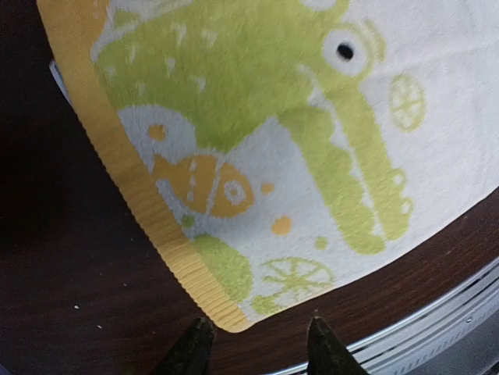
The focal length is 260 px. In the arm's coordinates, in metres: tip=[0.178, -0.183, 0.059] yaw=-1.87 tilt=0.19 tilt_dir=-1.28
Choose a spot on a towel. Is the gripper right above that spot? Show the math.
Towel: at (286, 144)
Where the gripper would land: (243, 260)
Offset right in the image ~ 0.021 m
Offset up in the image ~ 0.064 m
Image right, in the arm's axes = (cos(yaw), sin(yaw)) = (cos(-1.87), sin(-1.87)) = (-0.295, -0.956)
Image up, in the arm's axes = (-sin(yaw), cos(yaw)) = (0.956, -0.295)
Move = offset right * image right + offset up * image up = 0.021 * (-0.295, -0.956) + 0.064 * (0.956, -0.295) = (0.055, -0.039) m
Target = tip + move = (0.178, -0.183) + (0.055, -0.039) = (0.233, -0.222) m
Length of the move = sqrt(0.055**2 + (-0.039)**2) = 0.067 m
Lined up (within 0.02 m)? 0.067 >= 0.02, so no
